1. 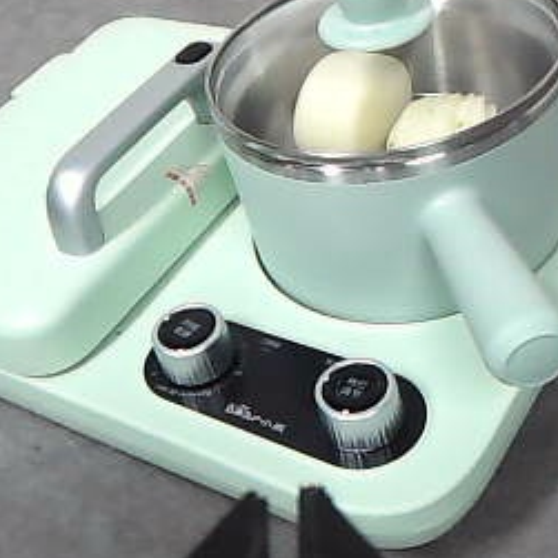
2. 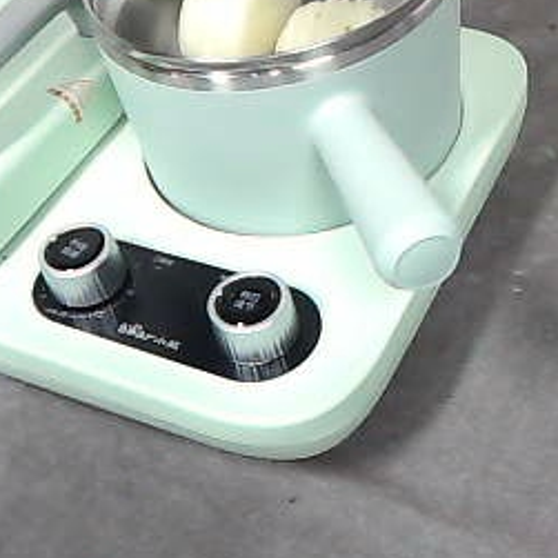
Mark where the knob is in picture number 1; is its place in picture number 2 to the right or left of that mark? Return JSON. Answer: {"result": "left"}
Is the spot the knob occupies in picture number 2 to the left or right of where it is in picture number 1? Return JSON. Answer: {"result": "left"}
